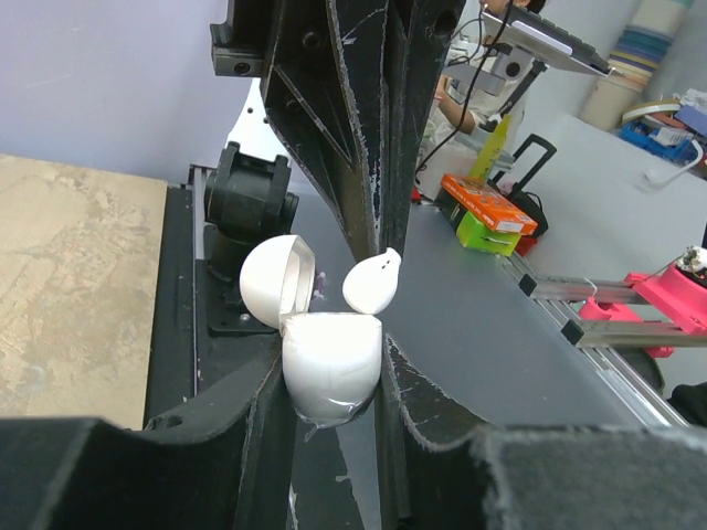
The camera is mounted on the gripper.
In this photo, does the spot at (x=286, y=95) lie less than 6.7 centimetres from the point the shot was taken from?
No

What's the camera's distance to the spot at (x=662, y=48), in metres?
It's about 2.113 metres away.

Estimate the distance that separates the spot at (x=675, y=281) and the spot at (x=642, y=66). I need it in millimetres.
Close to 1972 millimetres.

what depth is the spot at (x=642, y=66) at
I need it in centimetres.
The camera is 216.4 centimetres from the spot at (x=642, y=66).

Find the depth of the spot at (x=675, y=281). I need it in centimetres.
Looks like 74.6 centimetres.

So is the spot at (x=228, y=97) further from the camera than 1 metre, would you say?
No

